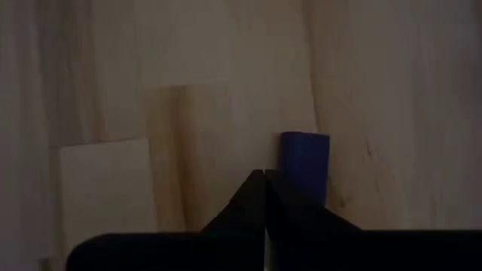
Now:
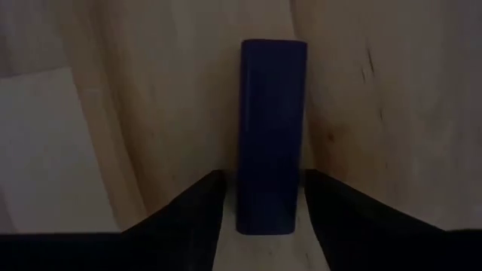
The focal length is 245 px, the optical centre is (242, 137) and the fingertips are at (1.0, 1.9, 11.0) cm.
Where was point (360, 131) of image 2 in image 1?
[363, 200]
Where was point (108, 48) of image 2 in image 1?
[180, 127]
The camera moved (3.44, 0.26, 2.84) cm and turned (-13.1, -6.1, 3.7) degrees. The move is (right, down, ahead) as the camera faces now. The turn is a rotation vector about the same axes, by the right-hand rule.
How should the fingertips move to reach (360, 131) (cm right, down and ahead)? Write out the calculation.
In image 1: (363, 200)
Lens distortion: small
Corrected for the turn = (363, 200) rotated by (13.1, 6.1, -3.7) degrees = (395, 136)
Disparity in x = 395 - 360 = 35 px
Pixels from centre = 395 - 242 = 153 px
Depth = (focal length * move right - pixels from centre * move ahead) / disparity = (245 * 3.44 - 153 * 2.84) / 35 = (842.8 - 434.52) / 35 = 408.28 / 35 = 11.7 cm
Right of the camera = (x - centre x) * depth / focal length = (360 - 242) * 11.7 / 245 = 5.6 cm
Down from the camera = (y - centre y) * depth / focal length = (131 - 137) * 11.7 / 245 = -0.3 cm
From the fingertips = (right, down, depth) - fingertips = (5.6, -0.3, 11.7) - (1.0, 1.9, 11.0) = (4.6, -2.2, 0.7) cm
Between the fingers? no
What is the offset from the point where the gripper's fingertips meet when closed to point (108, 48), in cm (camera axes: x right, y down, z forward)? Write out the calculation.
In image 1: (180, 127)
Lens distortion: small
Corrected for the turn = (180, 127) rotated by (13.1, 6.1, -3.7) degrees = (203, 73)
Disparity in x = 203 - 108 = 95 px
Pixels from centre = 203 - 242 = -39 px
Depth = (focal length * move right - pixels from centre * move ahead) / disparity = (245 * 3.44 - (-39) * 2.84) / 95 = (842.8 - (-110.76)) / 95 = 953.56 / 95 = 10.0 cm
Right of the camera = (x - centre x) * depth / focal length = (108 - 242) * 10.0 / 245 = -5.5 cm
Down from the camera = (y - centre y) * depth / focal length = (48 - 137) * 10.0 / 245 = -3.6 cm
From the fingertips = (right, down, depth) - fingertips = (-5.5, -3.6, 10.0) - (1.0, 1.9, 11.0) = (-6.5, -5.5, -1.0) cm
Between the fingers? no
